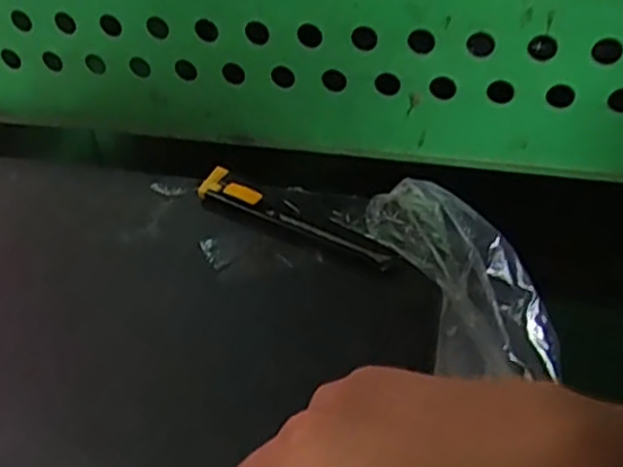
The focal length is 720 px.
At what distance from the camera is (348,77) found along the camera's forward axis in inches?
25.48

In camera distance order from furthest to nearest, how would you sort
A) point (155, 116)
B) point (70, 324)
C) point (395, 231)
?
point (155, 116) > point (395, 231) > point (70, 324)

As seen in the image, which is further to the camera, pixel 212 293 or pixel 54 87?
pixel 54 87

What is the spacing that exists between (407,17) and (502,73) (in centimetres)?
10.0

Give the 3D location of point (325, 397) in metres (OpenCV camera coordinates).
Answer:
(0.005, 0.054, 0.236)

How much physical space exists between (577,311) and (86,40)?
846 mm

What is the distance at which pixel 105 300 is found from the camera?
468mm

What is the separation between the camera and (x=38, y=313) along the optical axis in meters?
0.467

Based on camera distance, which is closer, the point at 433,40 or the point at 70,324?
the point at 70,324

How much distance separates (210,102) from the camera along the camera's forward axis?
0.706 meters

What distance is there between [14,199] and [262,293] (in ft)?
0.761

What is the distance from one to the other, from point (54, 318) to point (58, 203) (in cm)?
12.2

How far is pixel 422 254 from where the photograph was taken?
0.493m

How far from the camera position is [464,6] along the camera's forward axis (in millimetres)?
567

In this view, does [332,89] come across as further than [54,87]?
No

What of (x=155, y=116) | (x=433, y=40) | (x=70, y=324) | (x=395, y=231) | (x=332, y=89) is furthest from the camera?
(x=155, y=116)

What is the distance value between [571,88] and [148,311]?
0.408 m

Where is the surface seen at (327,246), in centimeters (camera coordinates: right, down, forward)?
(1.1, 0.9, 49.7)

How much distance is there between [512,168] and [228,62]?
0.941 ft

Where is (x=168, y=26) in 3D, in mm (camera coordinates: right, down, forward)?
(-132, -191, 657)

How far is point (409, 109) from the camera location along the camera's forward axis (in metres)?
0.658

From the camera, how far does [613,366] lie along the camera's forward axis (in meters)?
1.214

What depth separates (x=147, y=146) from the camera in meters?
0.759
